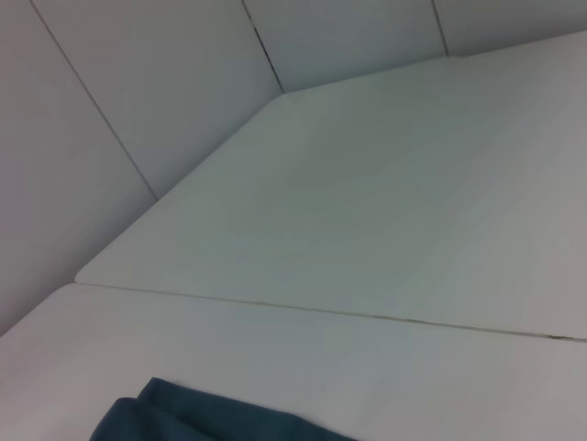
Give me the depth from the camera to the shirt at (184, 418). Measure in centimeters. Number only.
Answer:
47.6
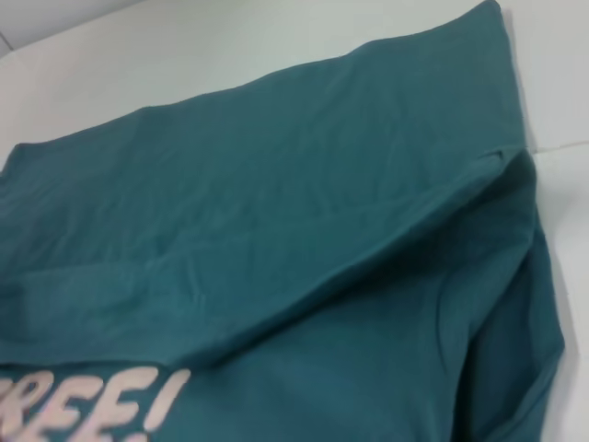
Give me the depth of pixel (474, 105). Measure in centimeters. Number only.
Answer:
38.4
